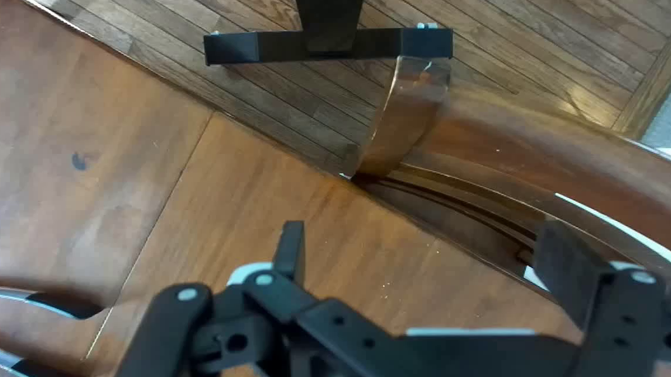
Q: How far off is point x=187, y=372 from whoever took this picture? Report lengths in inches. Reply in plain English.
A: 3.4 inches or so.
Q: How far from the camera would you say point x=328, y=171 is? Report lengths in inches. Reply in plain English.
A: Approximately 18.5 inches.
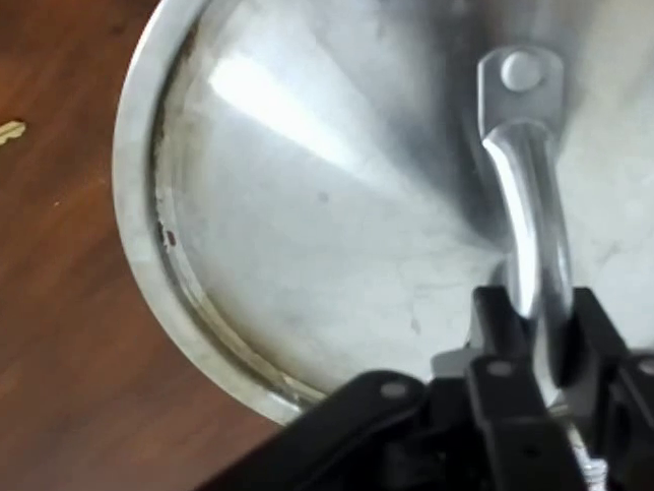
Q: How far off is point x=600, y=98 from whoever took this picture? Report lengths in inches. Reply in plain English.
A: 6.5 inches or so.
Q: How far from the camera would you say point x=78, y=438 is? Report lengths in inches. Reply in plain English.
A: Approximately 22.0 inches.
